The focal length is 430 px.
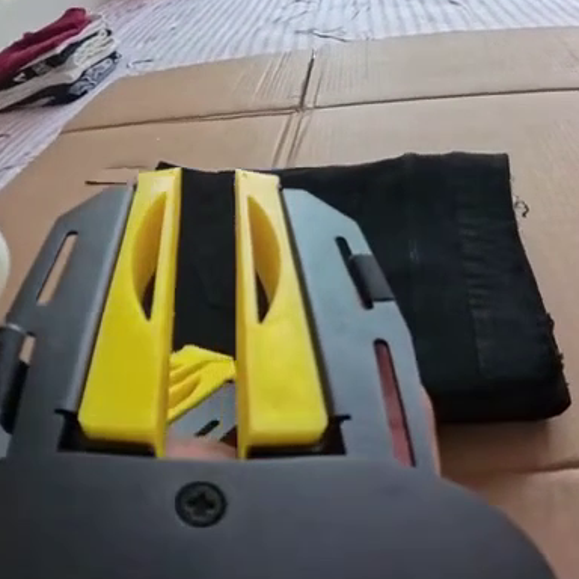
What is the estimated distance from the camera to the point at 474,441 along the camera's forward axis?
269 millimetres

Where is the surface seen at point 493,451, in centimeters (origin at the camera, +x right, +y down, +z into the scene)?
(13.3, 10.9, 26.1)

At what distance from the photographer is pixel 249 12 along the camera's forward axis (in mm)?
1072

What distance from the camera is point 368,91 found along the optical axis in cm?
58.9

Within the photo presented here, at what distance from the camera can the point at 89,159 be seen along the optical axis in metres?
0.61

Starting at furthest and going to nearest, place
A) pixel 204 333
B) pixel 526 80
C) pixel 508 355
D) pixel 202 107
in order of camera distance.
pixel 202 107 > pixel 526 80 > pixel 204 333 > pixel 508 355

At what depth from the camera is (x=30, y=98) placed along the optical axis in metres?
0.86

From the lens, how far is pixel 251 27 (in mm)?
972

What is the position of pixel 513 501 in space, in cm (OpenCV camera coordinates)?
(13.9, 13.5, 23.7)

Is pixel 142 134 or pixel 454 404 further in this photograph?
pixel 142 134

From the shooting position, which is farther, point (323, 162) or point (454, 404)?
point (323, 162)

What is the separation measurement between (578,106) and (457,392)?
457mm

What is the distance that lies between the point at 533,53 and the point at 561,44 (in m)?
0.08

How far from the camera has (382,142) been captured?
0.50 m

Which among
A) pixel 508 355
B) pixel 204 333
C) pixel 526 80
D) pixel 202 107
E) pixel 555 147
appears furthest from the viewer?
pixel 202 107

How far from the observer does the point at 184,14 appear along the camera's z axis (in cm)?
119.7

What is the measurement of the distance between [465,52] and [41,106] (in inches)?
38.06

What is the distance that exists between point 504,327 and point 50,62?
1038mm

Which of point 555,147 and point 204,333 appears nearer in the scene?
point 204,333

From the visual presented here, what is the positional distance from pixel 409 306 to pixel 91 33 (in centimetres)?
104.5

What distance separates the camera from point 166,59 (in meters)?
0.92

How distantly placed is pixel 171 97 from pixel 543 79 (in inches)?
25.01

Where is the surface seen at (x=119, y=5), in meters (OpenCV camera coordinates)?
(-0.726, -1.237, 1.483)
